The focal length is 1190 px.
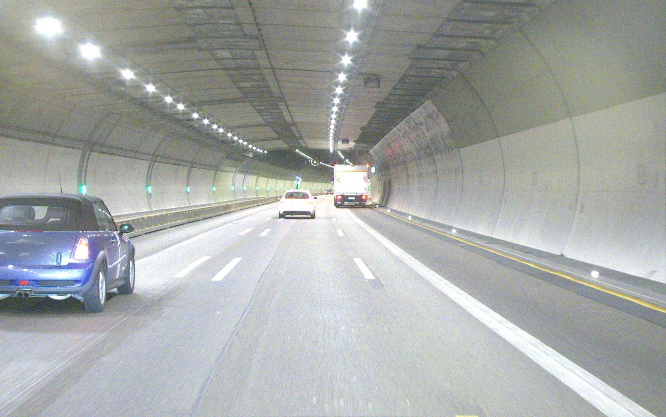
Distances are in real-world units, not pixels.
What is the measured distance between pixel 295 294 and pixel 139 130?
43.8 metres

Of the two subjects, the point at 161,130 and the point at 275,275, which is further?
the point at 161,130

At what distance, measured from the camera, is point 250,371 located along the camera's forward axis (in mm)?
9870

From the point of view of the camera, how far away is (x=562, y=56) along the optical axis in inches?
963

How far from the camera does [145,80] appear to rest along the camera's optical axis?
40.2 meters

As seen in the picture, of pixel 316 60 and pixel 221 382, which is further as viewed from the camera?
pixel 316 60

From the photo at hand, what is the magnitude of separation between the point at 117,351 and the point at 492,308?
19.0ft

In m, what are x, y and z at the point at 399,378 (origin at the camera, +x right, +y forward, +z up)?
(0.55, 9.48, -1.38)

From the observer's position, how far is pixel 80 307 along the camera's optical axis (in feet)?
42.1

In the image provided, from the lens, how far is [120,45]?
30316mm

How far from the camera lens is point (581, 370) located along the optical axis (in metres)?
10.0

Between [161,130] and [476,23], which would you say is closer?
[476,23]

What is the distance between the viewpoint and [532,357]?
35.3 ft

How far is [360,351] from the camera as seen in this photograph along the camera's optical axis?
11.1 metres

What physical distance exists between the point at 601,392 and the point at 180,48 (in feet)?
79.5

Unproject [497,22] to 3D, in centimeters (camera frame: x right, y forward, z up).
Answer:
(354, 2520, 383)

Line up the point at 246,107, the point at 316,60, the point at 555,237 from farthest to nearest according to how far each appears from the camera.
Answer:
the point at 246,107, the point at 316,60, the point at 555,237

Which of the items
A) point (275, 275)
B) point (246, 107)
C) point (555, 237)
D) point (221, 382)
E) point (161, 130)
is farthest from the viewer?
point (161, 130)

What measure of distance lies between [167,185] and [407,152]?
15.7 metres

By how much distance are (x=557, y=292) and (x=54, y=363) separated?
9.23 m

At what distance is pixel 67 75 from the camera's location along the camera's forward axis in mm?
35839

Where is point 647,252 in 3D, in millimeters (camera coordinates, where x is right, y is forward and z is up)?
(5314, 19917, -795)

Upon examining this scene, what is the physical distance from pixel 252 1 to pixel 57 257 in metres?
12.7
